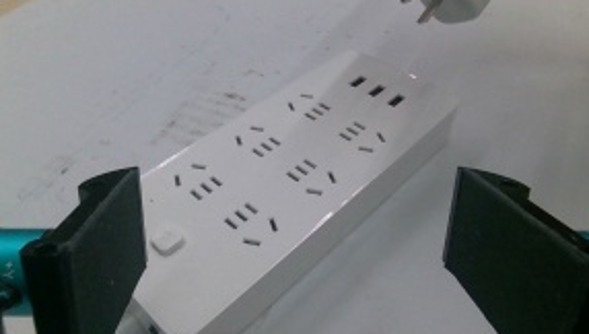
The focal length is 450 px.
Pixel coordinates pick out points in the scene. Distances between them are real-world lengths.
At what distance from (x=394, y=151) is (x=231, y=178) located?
0.087 metres

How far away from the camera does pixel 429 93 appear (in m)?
0.279

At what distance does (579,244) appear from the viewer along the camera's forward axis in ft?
0.246

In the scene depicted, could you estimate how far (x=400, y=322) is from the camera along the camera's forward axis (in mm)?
203

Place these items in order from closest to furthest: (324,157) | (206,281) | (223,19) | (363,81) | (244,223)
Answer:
(206,281) < (244,223) < (324,157) < (363,81) < (223,19)

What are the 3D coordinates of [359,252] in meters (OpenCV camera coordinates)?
(0.033, 0.044, 0.230)

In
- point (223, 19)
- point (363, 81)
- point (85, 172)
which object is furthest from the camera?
point (223, 19)

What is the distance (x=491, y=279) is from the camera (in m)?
0.094

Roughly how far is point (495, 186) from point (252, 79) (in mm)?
264

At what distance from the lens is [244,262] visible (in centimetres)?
18.8

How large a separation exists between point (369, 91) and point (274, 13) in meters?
0.179

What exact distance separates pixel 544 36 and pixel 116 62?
13.97 inches

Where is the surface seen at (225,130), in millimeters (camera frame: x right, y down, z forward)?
(-39, -20, 249)

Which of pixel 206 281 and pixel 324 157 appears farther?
pixel 324 157

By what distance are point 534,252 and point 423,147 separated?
18.2cm

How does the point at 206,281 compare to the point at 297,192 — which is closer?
the point at 206,281

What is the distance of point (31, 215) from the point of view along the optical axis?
0.238 metres

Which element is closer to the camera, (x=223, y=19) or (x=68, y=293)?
(x=68, y=293)

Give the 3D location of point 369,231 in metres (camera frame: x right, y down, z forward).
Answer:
(0.039, 0.035, 0.240)

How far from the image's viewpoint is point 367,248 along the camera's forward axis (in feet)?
0.761

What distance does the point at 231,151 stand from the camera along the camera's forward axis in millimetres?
237

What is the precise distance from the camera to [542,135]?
303mm

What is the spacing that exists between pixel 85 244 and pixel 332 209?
0.488ft
